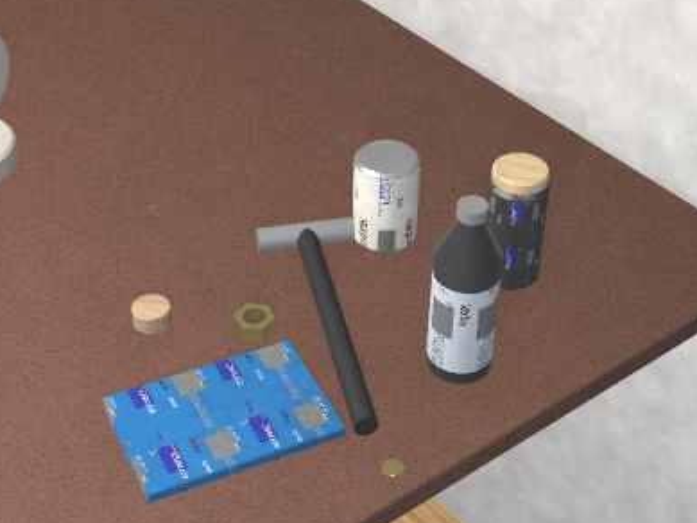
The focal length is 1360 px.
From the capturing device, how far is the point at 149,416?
4.371 ft

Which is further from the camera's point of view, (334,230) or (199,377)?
(334,230)

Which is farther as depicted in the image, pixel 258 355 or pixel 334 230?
pixel 334 230

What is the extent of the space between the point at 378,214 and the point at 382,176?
0.166 feet

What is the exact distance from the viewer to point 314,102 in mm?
1795

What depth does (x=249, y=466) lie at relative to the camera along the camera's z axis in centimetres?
129.6

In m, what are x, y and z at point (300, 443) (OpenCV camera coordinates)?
(-0.046, 0.175, 1.310)

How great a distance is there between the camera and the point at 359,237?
155.3 centimetres

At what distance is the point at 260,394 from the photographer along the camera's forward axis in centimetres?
135.8

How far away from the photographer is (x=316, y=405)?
1.35 metres

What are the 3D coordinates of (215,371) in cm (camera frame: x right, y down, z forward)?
(-13.5, 11.2, 138.2)

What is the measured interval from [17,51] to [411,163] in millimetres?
682

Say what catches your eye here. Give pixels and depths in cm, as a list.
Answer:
- bottle (464,296): 131.6 cm
- book (221,420): 133.0 cm
- hammer (328,305): 144.3 cm
- cylinder (151,314): 143.2 cm

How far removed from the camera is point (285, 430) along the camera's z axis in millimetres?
1321

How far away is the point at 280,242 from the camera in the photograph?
1.54 meters

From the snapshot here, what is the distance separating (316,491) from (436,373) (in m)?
0.20

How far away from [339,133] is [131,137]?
26.5 centimetres
